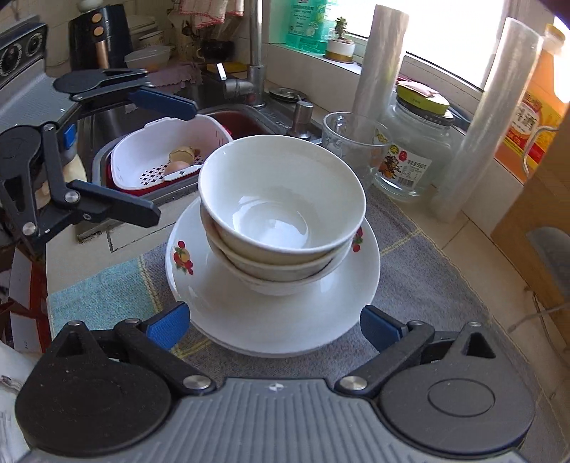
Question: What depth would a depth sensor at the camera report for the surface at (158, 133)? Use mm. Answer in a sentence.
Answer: In this image, the depth of the surface at (158, 133) is roughly 445 mm.

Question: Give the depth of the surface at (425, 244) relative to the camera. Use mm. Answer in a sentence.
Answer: From where the picture was taken, the surface at (425, 244) is about 286 mm away.

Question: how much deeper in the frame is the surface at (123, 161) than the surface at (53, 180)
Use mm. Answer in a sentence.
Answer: The depth offset of the surface at (123, 161) relative to the surface at (53, 180) is 304 mm.

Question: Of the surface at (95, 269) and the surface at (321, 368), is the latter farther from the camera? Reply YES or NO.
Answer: NO

